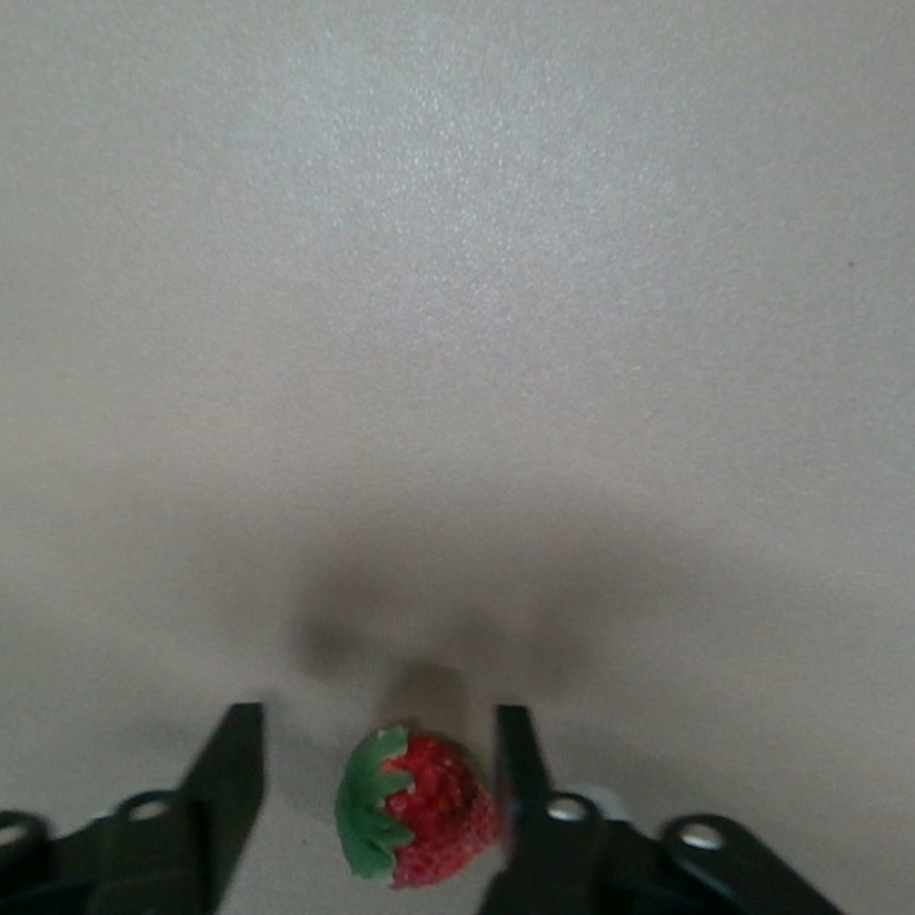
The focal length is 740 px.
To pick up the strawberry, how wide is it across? Looks like 1.2 in.
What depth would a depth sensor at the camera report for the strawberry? Roughly 5.9 in from the viewpoint.
